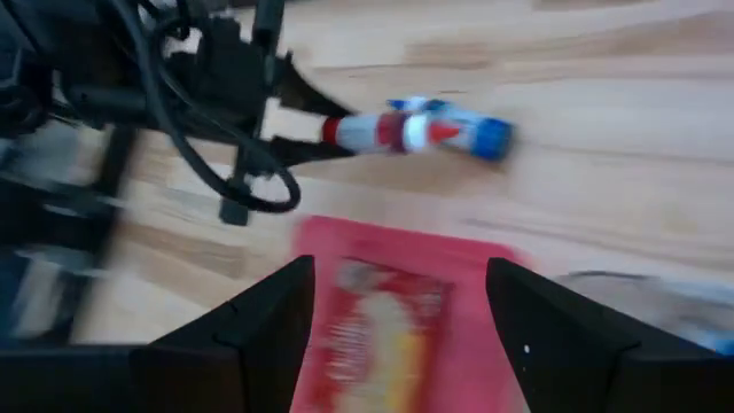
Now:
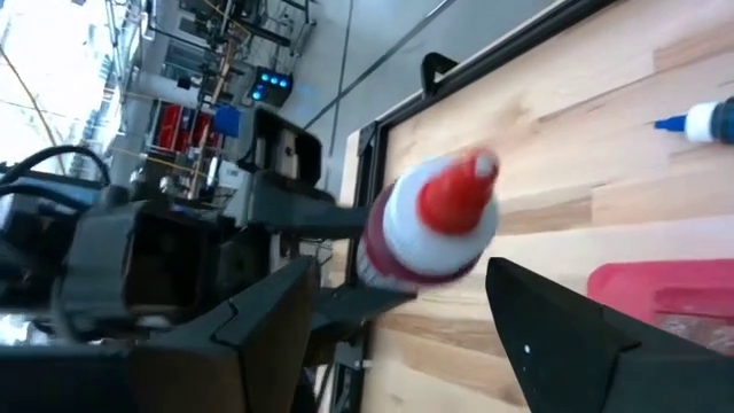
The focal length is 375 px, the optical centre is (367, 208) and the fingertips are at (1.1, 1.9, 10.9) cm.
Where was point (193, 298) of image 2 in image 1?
out of view
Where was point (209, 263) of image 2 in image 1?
out of view
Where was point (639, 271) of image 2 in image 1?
[338, 226]
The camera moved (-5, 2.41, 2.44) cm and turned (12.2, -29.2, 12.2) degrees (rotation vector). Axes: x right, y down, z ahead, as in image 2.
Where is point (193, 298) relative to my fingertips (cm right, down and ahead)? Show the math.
Same point in image 1: out of view, so can't triangulate
Estimated depth ~ 18.5 cm
Right of the camera = (x - centre x) * depth / focal length = (193 - 367) * 18.5 / 375 = -8.6 cm
Down from the camera = (y - centre y) * depth / focal length = (298 - 208) * 18.5 / 375 = 4.4 cm
From the fingertips = (right, down, depth) - fingertips = (-8.6, 4.4, 18.5) - (1.1, 1.9, 10.9) = (-9.7, 2.5, 7.6) cm
If I closed now, would that point be between the fingertips? no
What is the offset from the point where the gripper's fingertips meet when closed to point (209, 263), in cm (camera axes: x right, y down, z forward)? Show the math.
Same point in image 1: out of view, so can't triangulate
Estimated depth ~ 19.1 cm
Right of the camera = (x - centre x) * depth / focal length = (209 - 367) * 19.1 / 375 = -8.0 cm
Down from the camera = (y - centre y) * depth / focal length = (263 - 208) * 19.1 / 375 = 2.8 cm
From the fingertips = (right, down, depth) - fingertips = (-8.0, 2.8, 19.1) - (1.1, 1.9, 10.9) = (-9.1, 0.9, 8.2) cm
If I closed now, would that point be between the fingertips? no
